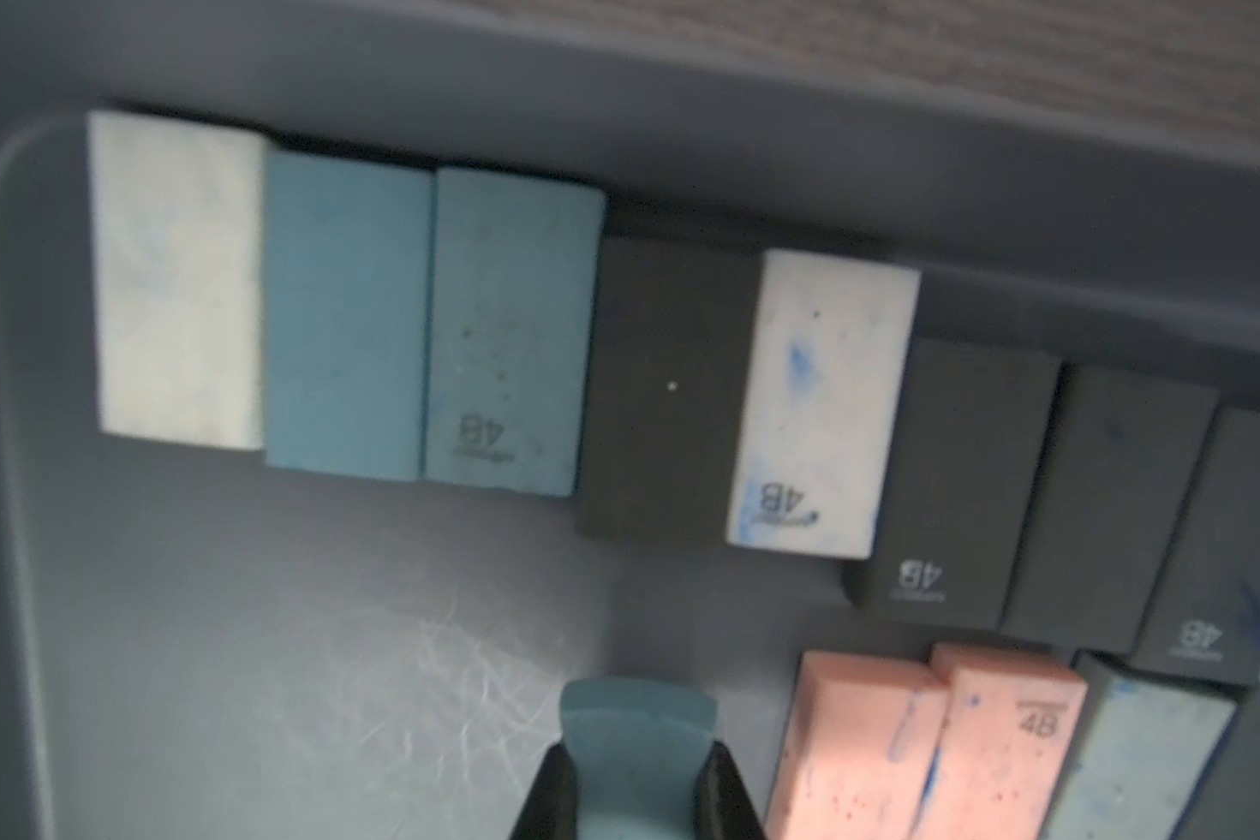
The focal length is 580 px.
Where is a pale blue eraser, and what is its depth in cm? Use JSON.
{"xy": [515, 229], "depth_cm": 8.4}
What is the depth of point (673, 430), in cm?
9.0
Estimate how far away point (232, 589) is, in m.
0.108
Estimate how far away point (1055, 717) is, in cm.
10.1
